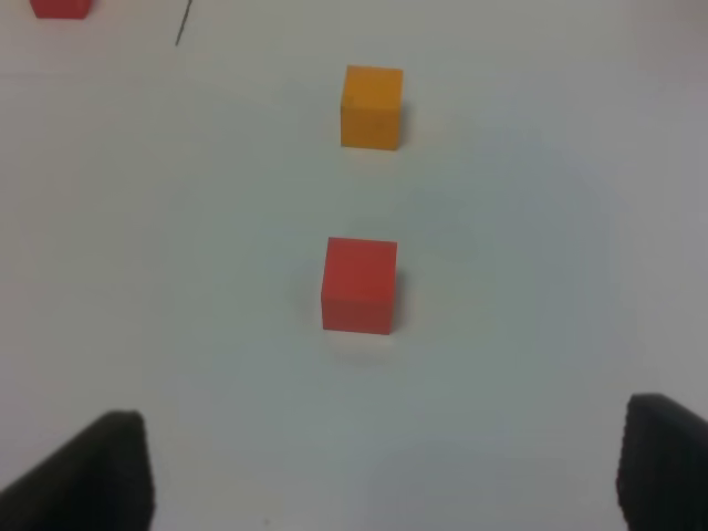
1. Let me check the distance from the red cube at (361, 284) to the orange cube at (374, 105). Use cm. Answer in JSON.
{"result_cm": 14}
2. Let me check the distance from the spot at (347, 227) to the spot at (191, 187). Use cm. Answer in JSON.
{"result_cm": 11}
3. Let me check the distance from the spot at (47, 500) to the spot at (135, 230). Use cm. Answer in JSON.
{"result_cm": 37}
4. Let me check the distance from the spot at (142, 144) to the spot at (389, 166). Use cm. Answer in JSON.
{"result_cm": 18}
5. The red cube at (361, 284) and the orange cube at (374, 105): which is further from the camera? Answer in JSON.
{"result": "orange cube"}
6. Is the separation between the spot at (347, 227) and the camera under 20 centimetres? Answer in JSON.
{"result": false}
